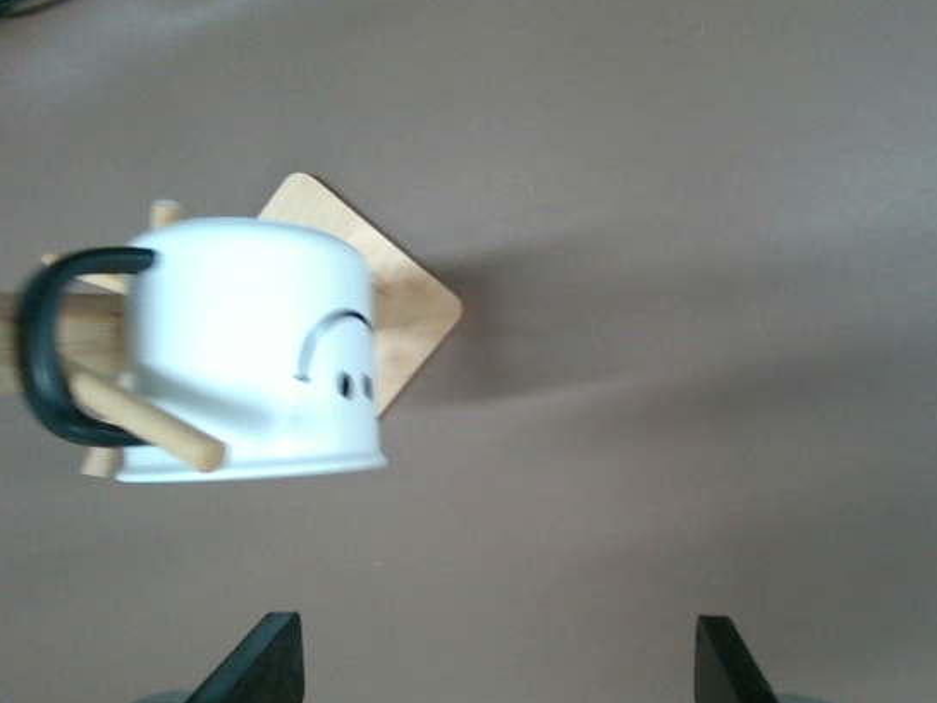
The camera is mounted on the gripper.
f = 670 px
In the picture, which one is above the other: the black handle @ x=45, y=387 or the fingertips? The black handle @ x=45, y=387.
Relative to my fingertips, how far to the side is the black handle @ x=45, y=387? Left 13.8 centimetres.
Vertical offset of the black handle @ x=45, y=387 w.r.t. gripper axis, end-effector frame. Up 6.3 centimetres.
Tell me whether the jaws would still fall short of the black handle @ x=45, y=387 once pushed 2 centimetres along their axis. Yes.
